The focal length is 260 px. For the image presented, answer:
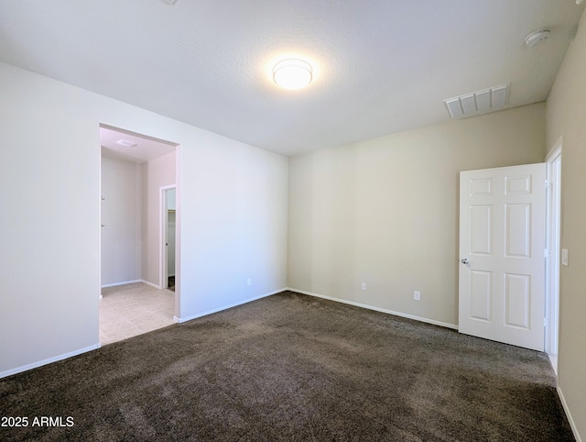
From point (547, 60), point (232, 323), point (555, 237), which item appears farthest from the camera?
point (232, 323)

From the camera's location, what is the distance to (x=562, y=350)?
1992 millimetres

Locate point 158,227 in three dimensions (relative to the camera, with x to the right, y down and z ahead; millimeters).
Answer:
(-2846, 146, 5512)

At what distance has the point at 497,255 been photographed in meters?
3.04

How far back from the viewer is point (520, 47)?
2.01 m

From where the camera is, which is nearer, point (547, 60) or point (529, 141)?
point (547, 60)

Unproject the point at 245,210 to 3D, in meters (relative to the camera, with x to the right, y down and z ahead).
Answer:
(-0.83, -0.18, 4.55)

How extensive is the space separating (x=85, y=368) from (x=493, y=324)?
14.2 ft

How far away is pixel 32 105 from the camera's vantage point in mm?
2445

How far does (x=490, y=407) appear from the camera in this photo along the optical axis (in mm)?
1934

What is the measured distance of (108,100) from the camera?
289 cm

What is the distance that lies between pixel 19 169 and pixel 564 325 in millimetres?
4718

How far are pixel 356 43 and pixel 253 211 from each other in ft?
10.5

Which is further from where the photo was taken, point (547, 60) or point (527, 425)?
point (547, 60)

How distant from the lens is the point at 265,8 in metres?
1.69

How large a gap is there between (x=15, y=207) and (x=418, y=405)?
3788 mm

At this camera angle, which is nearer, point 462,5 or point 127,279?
point 462,5

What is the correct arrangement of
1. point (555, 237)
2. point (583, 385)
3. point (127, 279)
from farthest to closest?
point (127, 279)
point (555, 237)
point (583, 385)

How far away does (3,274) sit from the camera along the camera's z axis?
2289 millimetres

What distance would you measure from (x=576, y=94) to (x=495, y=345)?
256cm

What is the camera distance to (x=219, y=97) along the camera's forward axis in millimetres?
2855

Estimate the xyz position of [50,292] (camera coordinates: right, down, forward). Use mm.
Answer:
(-2362, 692, 2533)

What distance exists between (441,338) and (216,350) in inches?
103
